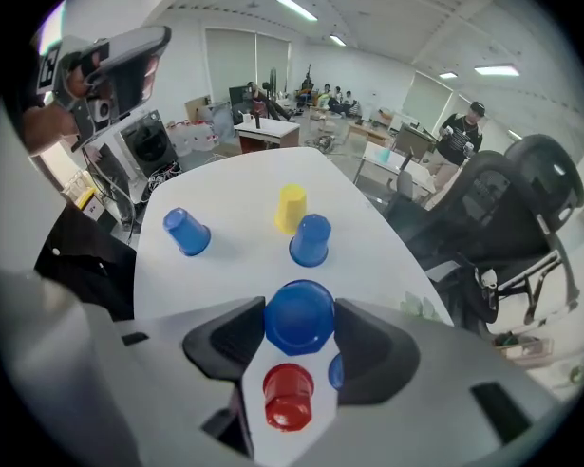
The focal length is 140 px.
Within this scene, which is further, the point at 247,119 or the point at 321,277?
the point at 247,119

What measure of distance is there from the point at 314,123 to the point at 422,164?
10.257 ft

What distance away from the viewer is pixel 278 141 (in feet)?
4.056

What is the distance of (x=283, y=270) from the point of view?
0.244 meters

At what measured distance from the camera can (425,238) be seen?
1.507 feet

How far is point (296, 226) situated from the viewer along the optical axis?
10.69 inches

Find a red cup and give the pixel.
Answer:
(289, 397)

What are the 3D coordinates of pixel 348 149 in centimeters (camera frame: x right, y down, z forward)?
(120.1, -179.6, 263.4)

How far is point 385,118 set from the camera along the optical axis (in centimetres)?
382.4

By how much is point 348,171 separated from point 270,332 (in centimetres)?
253.9

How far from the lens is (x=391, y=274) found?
241mm

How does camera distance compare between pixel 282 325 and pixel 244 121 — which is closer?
pixel 282 325

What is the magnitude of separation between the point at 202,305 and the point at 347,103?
21.290 ft

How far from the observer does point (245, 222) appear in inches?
11.58

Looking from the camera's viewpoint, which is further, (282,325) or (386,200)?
(386,200)

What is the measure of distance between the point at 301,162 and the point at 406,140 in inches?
156.61

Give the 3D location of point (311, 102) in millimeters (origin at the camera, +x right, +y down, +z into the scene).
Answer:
(712, -5117, 4301)

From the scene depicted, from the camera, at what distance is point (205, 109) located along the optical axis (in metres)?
1.972
